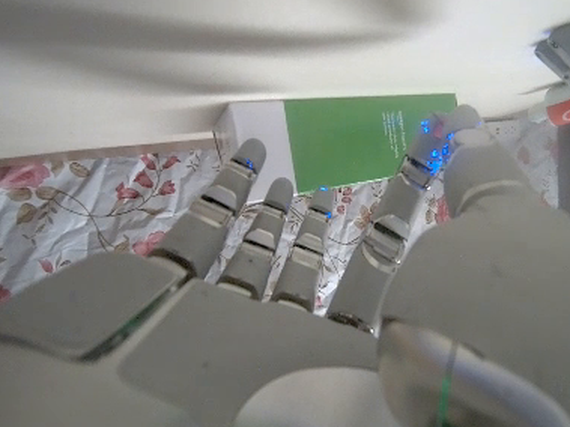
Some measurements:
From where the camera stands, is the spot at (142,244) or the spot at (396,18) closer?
The spot at (396,18) is closest.
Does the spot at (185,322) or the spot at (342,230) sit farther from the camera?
The spot at (342,230) is more distant.
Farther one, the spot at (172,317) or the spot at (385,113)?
The spot at (385,113) is further away.
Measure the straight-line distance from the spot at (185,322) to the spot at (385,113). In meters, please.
Roughly 0.231 m.
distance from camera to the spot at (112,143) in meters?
0.295 m or so.
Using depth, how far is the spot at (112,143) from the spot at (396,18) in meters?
My estimate is 0.245 m.
